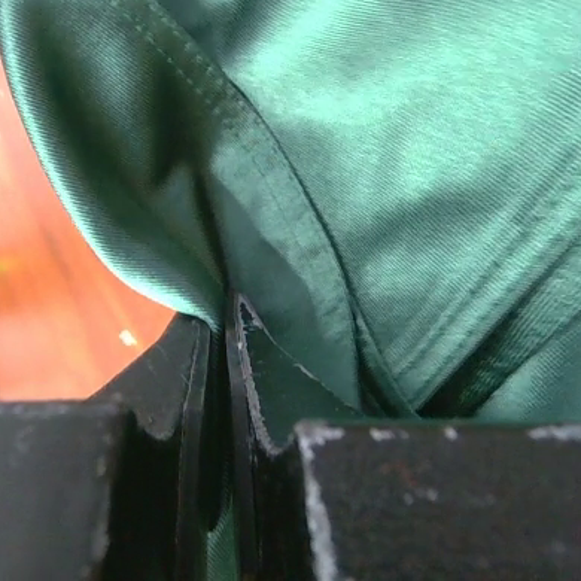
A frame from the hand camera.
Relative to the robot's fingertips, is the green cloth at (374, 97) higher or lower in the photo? higher
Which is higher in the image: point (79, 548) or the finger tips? the finger tips
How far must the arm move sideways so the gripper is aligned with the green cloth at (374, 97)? 3.0 centimeters right
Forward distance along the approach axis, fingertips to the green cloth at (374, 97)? 0.9 centimeters
